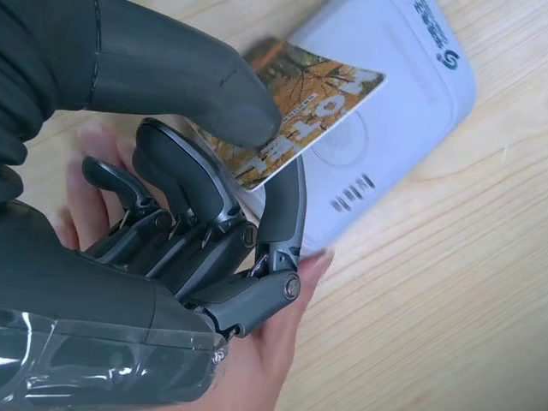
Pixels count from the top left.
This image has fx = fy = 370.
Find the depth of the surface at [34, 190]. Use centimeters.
17.8cm
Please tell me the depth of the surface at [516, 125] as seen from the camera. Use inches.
9.1in
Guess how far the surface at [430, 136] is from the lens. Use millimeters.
188mm
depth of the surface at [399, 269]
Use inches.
9.1in
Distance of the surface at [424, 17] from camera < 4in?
Nope
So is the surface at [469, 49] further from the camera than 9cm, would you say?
Yep
